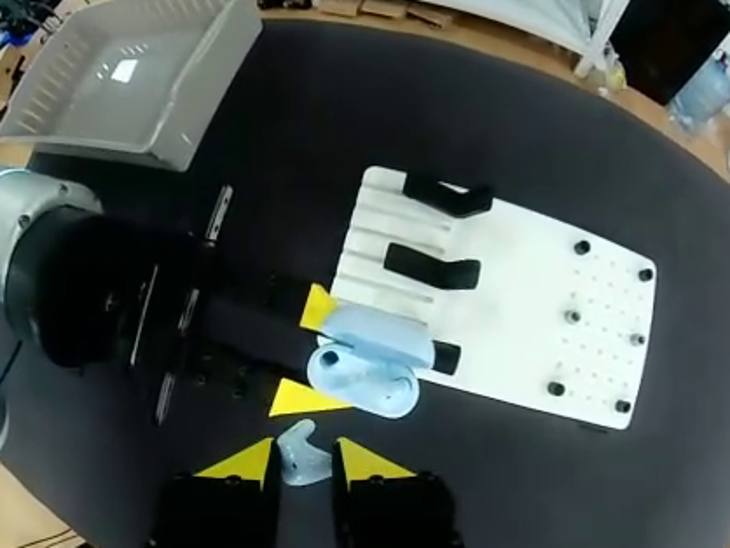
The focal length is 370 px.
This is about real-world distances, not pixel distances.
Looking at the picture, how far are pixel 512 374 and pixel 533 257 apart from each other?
0.317ft

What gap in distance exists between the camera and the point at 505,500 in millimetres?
254

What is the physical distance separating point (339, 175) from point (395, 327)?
19.9cm

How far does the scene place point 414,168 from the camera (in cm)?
31.0

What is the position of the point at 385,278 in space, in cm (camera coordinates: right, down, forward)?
(1.6, 0.3, 28.7)

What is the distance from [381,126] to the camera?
0.32 meters

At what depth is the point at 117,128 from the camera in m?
0.35

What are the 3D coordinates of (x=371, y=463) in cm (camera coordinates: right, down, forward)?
(0.3, 5.5, 9.8)

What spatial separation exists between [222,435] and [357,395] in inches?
7.51

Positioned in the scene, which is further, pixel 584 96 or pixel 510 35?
pixel 510 35

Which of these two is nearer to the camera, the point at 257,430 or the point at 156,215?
the point at 257,430

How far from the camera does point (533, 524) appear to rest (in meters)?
0.25

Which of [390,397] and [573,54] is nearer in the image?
[390,397]

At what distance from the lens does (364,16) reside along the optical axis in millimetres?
1251

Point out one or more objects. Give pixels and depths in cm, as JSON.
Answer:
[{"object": "earbud", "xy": [299, 458], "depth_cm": 10.0}]

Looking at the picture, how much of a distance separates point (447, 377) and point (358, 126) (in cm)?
23.0

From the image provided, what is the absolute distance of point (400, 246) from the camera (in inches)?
10.51

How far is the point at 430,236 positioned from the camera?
292 mm
